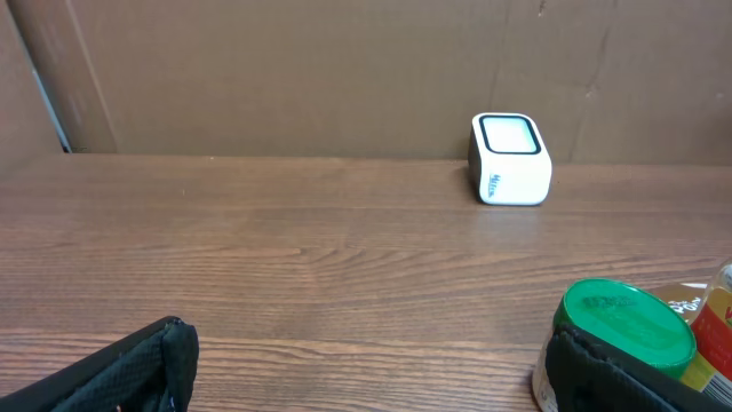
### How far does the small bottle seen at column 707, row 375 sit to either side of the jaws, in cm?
From here, 19.1 cm to the right.

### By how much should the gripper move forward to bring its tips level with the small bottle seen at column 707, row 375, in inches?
2.9 in more.

